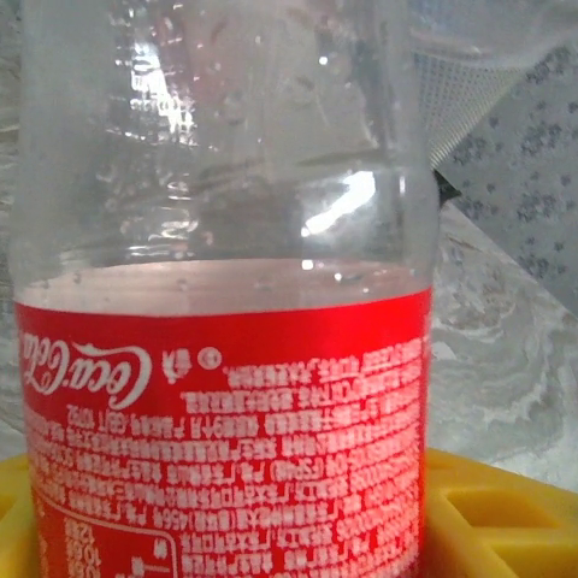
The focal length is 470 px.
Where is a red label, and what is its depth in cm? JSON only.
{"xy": [247, 444], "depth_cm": 4.7}
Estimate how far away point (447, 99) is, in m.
0.21
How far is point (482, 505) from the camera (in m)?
0.07
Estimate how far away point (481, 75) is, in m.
0.20
